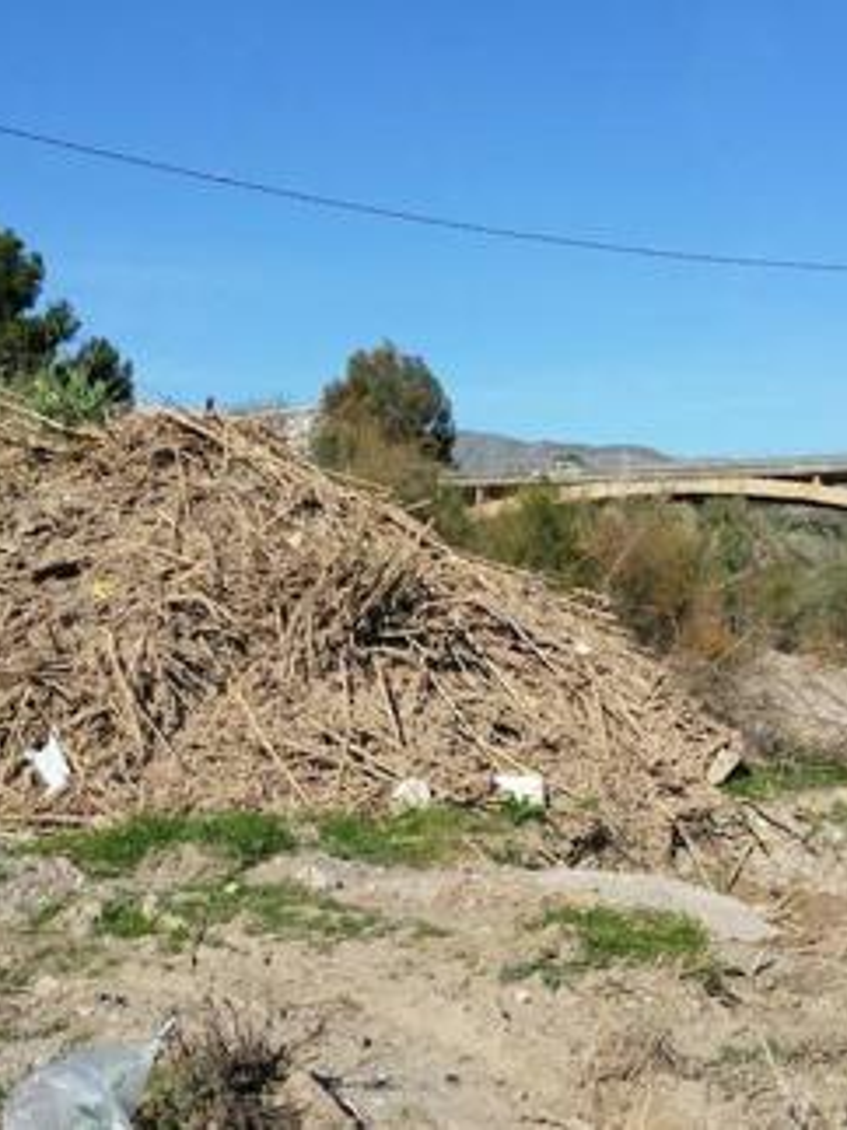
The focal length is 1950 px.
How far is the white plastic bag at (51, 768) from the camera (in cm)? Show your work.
Opposite edges: (38, 744), (65, 791)
True size ≈ 24.6 cm
Size in pixels = √((65 - 38)² + (791 - 744)²) = 54 px
Depth = focal length · true size / size in pixels = 1950 · 24.6 / 54 = 888.3 cm
